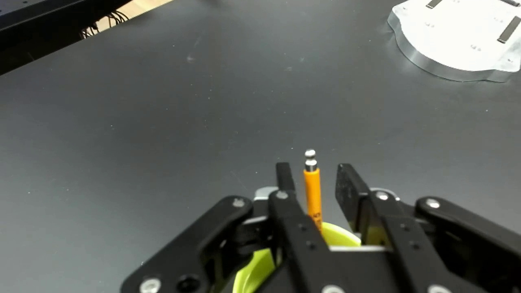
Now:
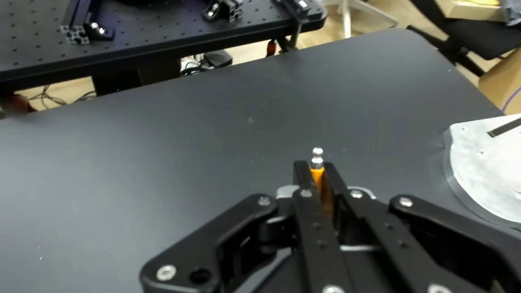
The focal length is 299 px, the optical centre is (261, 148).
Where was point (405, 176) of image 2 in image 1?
[370, 66]
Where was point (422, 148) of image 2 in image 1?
[375, 38]
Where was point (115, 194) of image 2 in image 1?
[49, 183]
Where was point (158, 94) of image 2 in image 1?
[65, 62]
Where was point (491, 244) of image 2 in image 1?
on the gripper
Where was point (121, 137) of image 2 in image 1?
[33, 119]
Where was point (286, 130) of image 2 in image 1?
[233, 58]
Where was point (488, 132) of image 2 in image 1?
[427, 6]
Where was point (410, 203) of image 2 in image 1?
on the gripper
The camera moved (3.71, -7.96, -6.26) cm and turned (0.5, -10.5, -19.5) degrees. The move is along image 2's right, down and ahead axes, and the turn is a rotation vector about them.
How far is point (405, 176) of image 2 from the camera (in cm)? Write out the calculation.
Same point in image 1: (370, 66)
Lens distortion: small
With the camera's turn undone = (370, 66) rotated by (-0.5, 10.5, 19.5) degrees = (460, 116)
Disparity in y = 116 − 176 = -60 px
Pixels from centre = 116 − 148 = -32 px
Depth = (focal length × move down − pixels from centre × move ahead) / disparity = (299 × (-7.96) − (-32) × (-6.26)) / (-60) = (-2380.04 − 200.32) / (-60) = -2580.36 / (-60) = 43.0 cm
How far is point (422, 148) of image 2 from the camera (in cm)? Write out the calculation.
Same point in image 1: (375, 38)
Lens distortion: small
With the camera's turn undone = (375, 38) rotated by (-0.5, 10.5, 19.5) degrees = (476, 88)
Disparity in y = 88 − 148 = -60 px
Pixels from centre = 88 − 148 = -60 px
Depth = (focal length × move down − pixels from centre × move ahead) / disparity = (299 × (-7.96) − (-60) × (-6.26)) / (-60) = (-2380.04 − 375.6) / (-60) = -2755.64 / (-60) = 45.9 cm
